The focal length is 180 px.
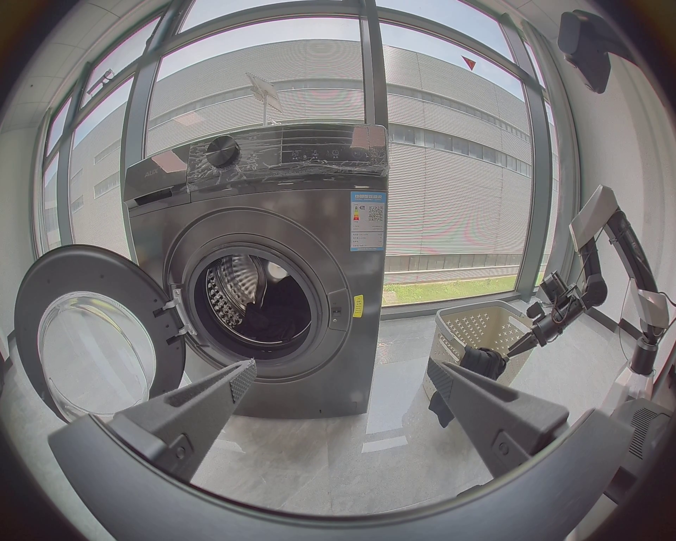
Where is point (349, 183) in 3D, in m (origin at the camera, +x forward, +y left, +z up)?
(0.300, -0.022, 0.152)

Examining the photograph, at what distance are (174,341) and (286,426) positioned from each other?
46.6 centimetres

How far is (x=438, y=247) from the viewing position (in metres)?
1.03

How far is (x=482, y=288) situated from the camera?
3.988ft

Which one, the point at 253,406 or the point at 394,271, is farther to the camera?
the point at 394,271

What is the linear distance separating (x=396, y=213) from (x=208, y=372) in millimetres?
1054

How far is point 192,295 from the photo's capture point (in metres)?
0.35

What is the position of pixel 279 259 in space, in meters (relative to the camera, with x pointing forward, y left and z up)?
(0.342, 0.110, 0.022)

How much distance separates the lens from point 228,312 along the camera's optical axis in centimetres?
50.9

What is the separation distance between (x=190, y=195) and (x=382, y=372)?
899 mm

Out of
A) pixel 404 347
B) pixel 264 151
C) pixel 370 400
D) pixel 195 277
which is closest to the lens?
pixel 264 151

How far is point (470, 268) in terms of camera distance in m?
1.14

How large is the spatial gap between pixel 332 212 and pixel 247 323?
18.19 inches

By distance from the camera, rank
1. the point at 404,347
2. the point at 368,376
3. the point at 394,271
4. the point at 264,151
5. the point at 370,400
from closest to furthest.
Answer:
the point at 264,151 → the point at 368,376 → the point at 370,400 → the point at 404,347 → the point at 394,271

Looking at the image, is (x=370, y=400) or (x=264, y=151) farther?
(x=370, y=400)

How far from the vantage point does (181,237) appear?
0.30 m

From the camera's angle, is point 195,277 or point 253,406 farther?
point 253,406

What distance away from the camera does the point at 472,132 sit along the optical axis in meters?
0.80

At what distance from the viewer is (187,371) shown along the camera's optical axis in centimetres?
42.5

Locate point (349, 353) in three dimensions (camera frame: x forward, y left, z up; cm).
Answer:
(43.1, -3.1, -20.5)

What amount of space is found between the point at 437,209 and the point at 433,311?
2.199 ft

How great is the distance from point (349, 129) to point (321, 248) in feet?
0.73

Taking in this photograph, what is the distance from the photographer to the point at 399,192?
35.35 inches
